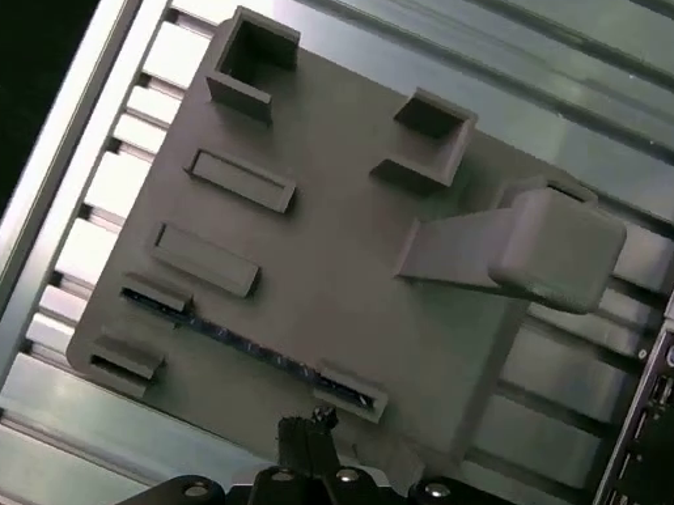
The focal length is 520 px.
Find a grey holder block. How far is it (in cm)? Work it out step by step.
Location: (435, 131)
Opposite edges: (407, 188), (444, 100)
Span in the image = √((444 - 407)² + (188 - 100)²) = 95 px
Physical span ≈ 4.7 cm
Distance = focal length × physical span / span in the image = 520 × 4.7 / 95 = 25.7 cm
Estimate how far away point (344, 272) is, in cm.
27.8
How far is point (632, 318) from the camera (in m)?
0.289
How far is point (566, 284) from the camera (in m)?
0.140
